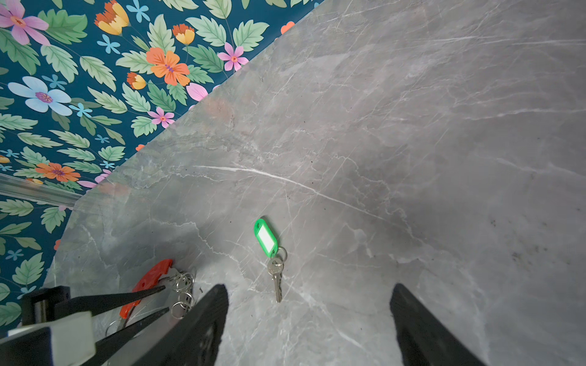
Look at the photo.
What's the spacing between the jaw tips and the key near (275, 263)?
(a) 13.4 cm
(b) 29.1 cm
(a) 13.4 cm

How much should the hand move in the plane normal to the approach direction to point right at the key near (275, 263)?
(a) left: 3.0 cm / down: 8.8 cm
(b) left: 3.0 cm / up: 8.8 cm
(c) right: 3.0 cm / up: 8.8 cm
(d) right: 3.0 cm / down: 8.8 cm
(a) left: 3.0 cm / down: 8.8 cm

